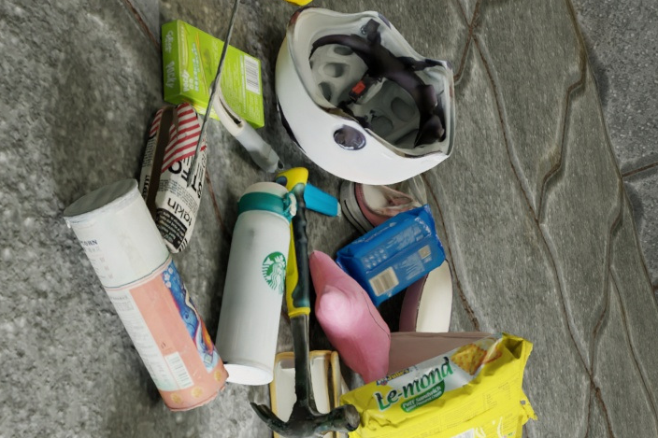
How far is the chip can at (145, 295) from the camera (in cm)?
79.3
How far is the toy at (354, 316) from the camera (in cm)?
110.1
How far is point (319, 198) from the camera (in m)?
1.115
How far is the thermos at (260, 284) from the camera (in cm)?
94.2
